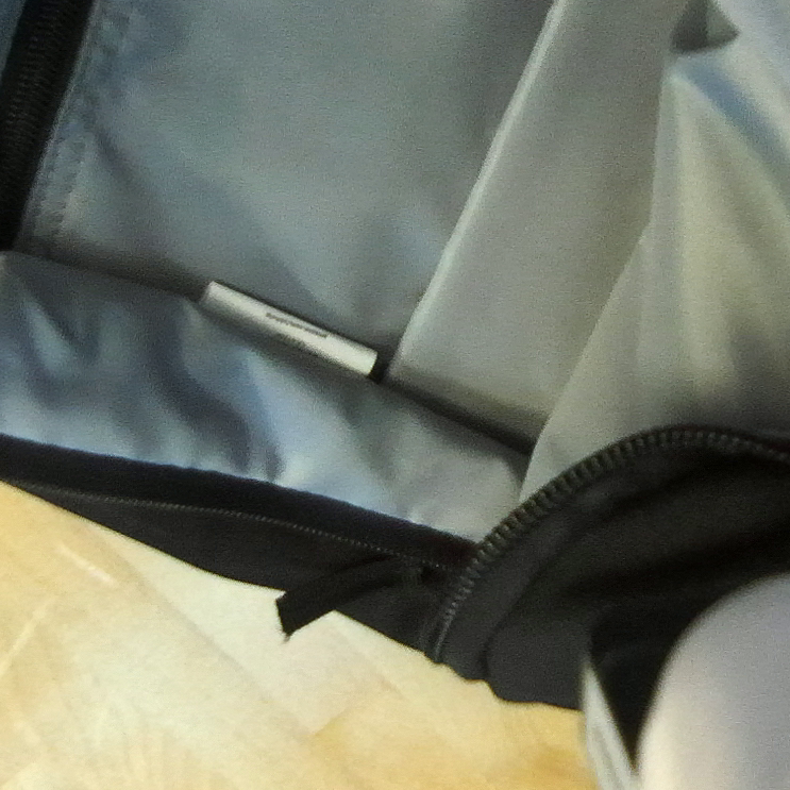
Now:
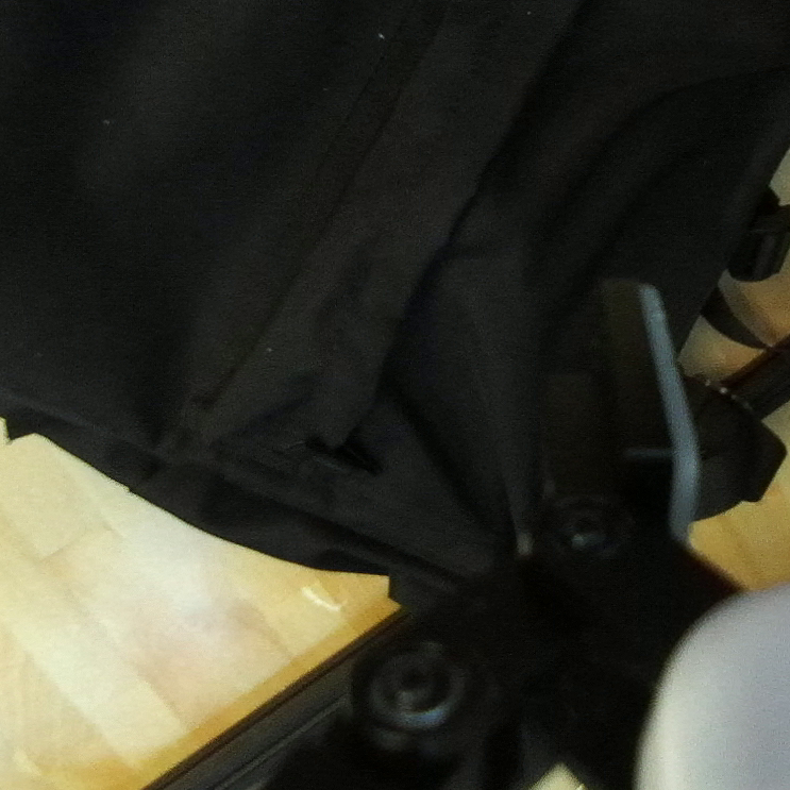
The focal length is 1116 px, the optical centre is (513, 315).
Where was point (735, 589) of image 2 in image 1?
on the gripper
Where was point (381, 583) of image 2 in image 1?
hidden
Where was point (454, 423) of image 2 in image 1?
out of view
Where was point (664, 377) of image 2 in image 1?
on the gripper
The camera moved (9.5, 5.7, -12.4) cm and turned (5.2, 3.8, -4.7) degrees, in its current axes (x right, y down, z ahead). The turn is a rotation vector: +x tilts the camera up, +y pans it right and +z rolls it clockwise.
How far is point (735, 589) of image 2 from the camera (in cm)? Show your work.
Same point in image 1: it moves with the camera, so can't triangulate
Depth by eye ≈ 10.2 cm
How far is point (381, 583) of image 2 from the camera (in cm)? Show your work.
Same point in image 1: hidden, so can't triangulate
Depth by eye ≈ 52.0 cm
